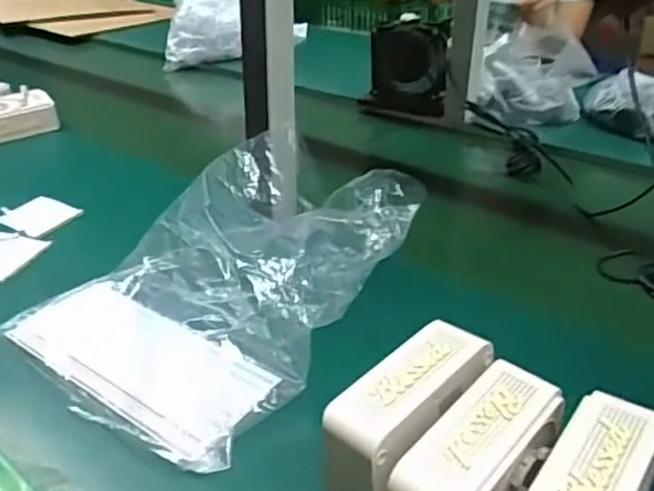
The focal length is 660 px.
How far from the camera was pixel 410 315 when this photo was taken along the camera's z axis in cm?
115.3

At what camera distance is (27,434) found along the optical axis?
0.515 m

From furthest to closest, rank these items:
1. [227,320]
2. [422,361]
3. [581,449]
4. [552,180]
[552,180]
[227,320]
[422,361]
[581,449]

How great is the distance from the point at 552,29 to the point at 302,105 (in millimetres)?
572

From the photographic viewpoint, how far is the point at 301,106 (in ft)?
3.867

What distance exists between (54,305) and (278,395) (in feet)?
0.798

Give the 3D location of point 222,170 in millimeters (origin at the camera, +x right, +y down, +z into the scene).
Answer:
(-104, -74, 651)

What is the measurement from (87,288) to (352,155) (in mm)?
654

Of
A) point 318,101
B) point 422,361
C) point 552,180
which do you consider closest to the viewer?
point 422,361

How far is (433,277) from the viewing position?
1.123 m

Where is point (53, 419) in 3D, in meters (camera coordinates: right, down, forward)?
(-0.220, 0.140, 0.520)

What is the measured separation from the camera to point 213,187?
0.642 m

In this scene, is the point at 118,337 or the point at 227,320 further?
the point at 118,337

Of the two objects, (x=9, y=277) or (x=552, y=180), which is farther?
(x=552, y=180)

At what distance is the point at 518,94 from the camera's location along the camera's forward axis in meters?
1.015

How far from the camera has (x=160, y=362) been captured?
0.553m

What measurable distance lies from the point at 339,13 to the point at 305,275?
4.284ft

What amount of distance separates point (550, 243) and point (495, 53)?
1.176 feet

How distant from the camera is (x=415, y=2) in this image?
59.89 inches

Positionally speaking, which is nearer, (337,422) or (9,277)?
(337,422)

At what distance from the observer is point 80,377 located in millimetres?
546

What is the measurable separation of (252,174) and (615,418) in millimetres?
405

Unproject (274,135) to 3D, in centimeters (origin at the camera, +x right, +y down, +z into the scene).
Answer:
(-5.6, -11.6, 69.8)
